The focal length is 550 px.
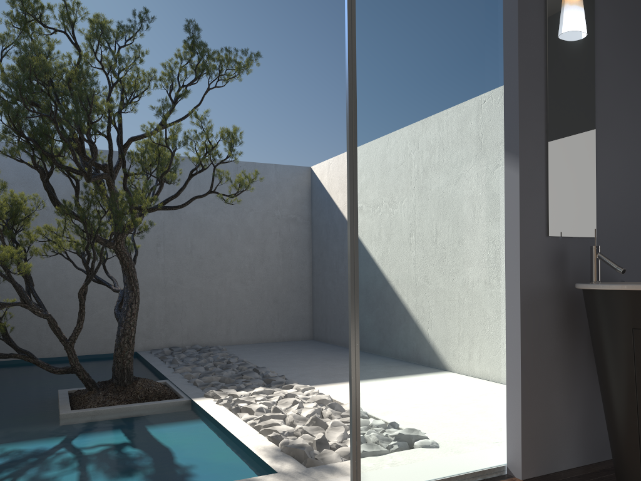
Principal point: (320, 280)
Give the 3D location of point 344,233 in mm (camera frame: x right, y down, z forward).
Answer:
(342, -663, 7852)

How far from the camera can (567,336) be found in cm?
288

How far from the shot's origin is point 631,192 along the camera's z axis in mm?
3099

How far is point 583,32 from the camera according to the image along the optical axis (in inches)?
111

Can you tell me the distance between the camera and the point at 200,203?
317 inches

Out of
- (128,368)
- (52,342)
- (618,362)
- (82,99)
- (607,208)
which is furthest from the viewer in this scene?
(52,342)

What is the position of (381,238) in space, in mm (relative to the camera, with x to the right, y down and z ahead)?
(277, -193, 2516)

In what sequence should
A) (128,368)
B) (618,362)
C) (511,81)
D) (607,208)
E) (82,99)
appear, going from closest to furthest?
(618,362)
(511,81)
(607,208)
(82,99)
(128,368)

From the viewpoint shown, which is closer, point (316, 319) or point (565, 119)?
point (565, 119)

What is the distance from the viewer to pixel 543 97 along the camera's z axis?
2798mm

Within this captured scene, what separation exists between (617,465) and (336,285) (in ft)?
18.7

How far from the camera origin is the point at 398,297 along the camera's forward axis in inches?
101

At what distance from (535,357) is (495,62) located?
1505mm

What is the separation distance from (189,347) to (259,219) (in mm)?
2191

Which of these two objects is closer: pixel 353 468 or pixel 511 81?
pixel 353 468

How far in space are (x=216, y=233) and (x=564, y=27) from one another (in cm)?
603

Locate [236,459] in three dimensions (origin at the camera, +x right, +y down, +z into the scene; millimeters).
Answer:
(-497, 1054, 3267)

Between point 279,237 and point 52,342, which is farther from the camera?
point 279,237

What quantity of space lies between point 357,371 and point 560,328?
3.81 feet

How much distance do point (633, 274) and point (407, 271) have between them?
57.3 inches

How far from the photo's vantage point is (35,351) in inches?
280

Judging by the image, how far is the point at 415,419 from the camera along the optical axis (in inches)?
102

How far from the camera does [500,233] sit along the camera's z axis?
2.83 metres
